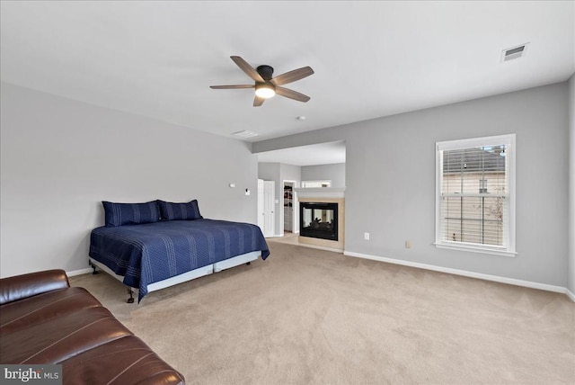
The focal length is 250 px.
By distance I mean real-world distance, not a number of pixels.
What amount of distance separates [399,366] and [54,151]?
4924mm

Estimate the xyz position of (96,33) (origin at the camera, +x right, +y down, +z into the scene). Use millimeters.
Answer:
(-1705, -1416, 2189)

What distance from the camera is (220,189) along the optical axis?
5.84 m

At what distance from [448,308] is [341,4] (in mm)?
3040

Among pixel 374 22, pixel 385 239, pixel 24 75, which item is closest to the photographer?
pixel 374 22

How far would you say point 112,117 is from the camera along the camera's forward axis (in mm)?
4145

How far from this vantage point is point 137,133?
4.45 meters

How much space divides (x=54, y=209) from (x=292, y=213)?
627cm

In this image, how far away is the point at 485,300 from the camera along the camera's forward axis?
2.80 metres

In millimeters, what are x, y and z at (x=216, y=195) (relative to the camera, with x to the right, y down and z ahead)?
(-1660, 74, 5770)

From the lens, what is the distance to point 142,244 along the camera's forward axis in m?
2.66

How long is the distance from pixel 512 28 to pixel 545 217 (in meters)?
2.44

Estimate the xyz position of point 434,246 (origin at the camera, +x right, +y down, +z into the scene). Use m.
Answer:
(2.34, 0.85, 3.91)

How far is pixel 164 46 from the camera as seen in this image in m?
2.38

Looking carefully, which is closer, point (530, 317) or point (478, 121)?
point (530, 317)

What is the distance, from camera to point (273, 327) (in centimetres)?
222

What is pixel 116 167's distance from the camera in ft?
13.8

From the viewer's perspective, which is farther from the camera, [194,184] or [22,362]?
[194,184]

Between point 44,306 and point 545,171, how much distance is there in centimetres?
510

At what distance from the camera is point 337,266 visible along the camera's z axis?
412 cm

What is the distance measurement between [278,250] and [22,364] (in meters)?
4.59

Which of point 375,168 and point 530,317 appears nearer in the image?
point 530,317

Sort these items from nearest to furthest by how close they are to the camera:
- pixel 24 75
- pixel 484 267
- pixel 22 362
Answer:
pixel 22 362 → pixel 24 75 → pixel 484 267
